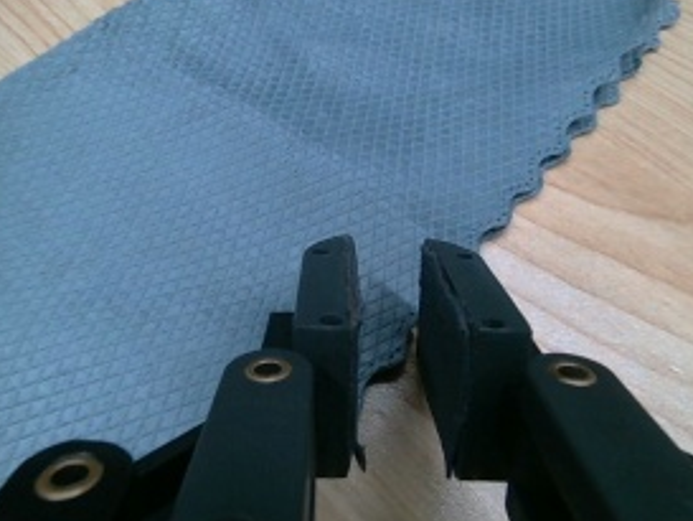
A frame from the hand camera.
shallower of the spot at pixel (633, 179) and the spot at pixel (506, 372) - The spot at pixel (506, 372)
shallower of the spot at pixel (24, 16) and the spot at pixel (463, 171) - The spot at pixel (463, 171)
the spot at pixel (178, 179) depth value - 0.117 metres
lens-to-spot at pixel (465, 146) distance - 0.137 metres
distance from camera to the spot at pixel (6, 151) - 0.123 metres
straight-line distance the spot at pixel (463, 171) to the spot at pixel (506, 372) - 0.071 metres
